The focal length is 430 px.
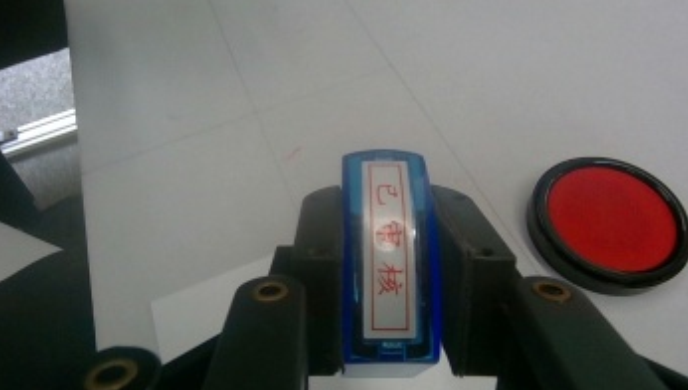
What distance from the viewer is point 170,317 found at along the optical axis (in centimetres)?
20.1

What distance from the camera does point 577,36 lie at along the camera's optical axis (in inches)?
11.10

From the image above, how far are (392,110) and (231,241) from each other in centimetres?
12.0

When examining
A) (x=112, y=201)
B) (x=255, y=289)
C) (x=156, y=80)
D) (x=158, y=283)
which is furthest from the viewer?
(x=156, y=80)

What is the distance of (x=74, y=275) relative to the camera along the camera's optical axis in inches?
9.93

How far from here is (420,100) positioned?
0.262 meters

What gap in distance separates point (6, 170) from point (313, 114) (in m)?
0.332

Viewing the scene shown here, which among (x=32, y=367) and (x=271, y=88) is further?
(x=271, y=88)

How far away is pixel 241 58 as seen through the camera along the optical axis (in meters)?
0.293

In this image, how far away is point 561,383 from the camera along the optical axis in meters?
0.050

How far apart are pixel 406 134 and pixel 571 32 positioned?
0.140 meters

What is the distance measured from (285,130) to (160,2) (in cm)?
17.1

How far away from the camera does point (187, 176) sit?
24.4 centimetres

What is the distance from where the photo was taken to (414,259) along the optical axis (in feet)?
0.248

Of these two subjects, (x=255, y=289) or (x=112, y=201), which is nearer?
(x=255, y=289)

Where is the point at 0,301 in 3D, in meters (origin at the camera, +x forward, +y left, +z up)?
(0.240, 0.192, -0.059)

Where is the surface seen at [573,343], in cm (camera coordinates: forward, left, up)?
(5.5, -2.9, -1.9)

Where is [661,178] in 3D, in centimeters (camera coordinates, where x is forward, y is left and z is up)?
(22.2, -16.5, 0.9)

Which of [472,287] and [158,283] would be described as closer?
[472,287]

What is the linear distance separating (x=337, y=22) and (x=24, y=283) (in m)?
0.257

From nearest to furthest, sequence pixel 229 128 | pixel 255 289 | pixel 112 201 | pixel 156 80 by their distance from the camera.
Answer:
pixel 255 289 < pixel 112 201 < pixel 229 128 < pixel 156 80

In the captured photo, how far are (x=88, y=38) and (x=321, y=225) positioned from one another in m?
0.322

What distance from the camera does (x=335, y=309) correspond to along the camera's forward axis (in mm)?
71
